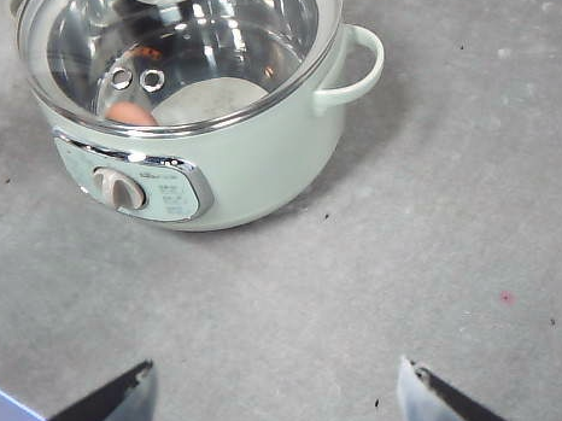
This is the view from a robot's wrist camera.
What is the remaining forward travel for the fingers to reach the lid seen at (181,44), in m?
It's 0.410m.
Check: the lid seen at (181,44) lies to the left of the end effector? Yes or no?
Yes
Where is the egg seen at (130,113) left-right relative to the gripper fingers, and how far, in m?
0.123m to the left or so.
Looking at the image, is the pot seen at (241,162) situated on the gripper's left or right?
I'm going with left.
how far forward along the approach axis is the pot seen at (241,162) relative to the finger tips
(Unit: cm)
Estimated 26.5cm.
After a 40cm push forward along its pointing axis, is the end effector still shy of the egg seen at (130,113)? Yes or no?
No
